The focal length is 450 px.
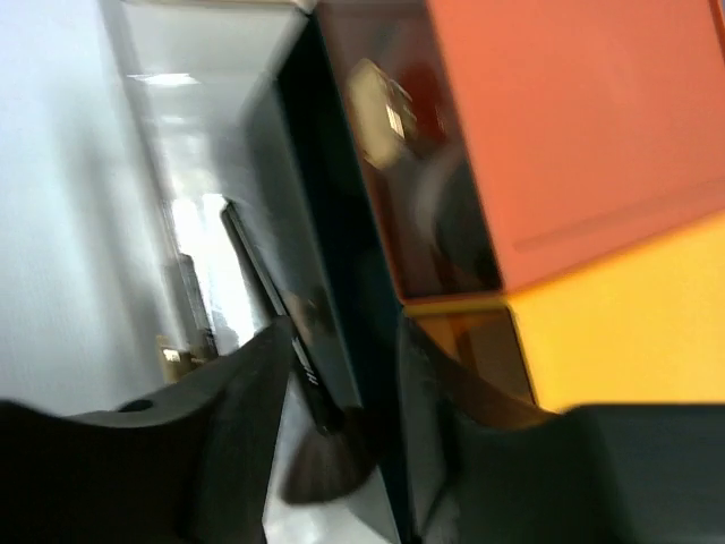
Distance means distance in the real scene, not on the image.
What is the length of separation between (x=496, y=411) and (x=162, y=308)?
0.295 meters

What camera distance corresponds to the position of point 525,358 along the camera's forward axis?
0.159m

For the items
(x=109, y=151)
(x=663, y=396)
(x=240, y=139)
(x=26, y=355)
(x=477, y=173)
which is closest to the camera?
(x=477, y=173)

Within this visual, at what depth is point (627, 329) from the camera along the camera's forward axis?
18.5 cm

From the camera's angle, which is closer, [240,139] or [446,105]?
[446,105]

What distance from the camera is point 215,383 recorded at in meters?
0.088

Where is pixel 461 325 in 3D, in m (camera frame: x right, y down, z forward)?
(0.041, 0.019, 0.184)

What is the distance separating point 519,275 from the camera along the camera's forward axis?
161 millimetres

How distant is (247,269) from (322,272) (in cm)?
8.7

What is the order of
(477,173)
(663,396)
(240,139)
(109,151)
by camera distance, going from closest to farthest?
(477,173) < (663,396) < (109,151) < (240,139)

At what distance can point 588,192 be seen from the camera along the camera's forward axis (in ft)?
0.612

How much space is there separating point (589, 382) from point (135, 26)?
0.382m

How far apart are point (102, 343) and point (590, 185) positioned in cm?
30.5

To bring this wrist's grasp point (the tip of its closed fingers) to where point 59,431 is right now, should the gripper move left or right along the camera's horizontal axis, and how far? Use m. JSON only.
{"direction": "left", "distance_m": 0.020}

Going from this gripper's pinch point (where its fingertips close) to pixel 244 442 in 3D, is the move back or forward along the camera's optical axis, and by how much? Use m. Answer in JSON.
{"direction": "back", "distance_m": 0.066}

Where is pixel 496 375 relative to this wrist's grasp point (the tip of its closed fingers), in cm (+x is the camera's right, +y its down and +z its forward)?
(5.9, 2.1, 2.4)

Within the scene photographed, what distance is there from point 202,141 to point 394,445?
0.875ft

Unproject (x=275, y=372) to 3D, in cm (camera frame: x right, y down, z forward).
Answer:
(-2.2, 2.4, 11.3)

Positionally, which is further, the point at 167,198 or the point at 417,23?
the point at 167,198

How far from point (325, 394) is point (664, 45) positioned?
10.58 inches

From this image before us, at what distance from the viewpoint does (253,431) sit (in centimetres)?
9.0

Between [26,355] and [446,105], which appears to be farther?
[26,355]

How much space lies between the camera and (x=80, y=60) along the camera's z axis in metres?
0.310

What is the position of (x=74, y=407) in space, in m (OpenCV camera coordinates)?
(-0.187, 0.083, 0.284)

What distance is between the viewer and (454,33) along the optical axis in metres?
0.161

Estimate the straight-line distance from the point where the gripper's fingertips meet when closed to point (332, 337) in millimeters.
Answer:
152

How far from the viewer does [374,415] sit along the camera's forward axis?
28.6cm
